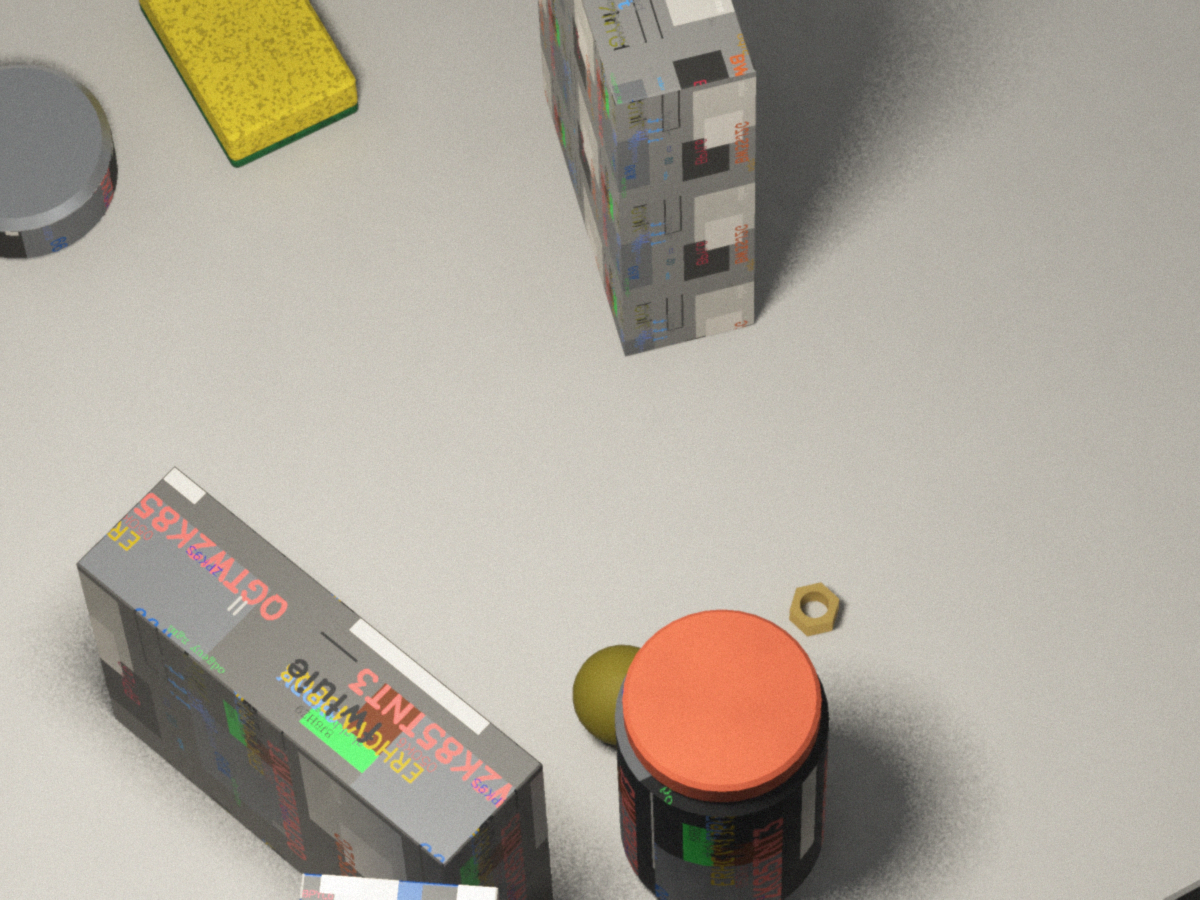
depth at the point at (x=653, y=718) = 2.19 metres
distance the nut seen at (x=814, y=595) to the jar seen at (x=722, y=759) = 0.19 metres
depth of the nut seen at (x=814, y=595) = 2.36 metres
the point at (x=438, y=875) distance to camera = 2.16 metres
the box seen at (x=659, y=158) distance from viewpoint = 2.27 metres
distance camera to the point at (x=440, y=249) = 2.44 metres
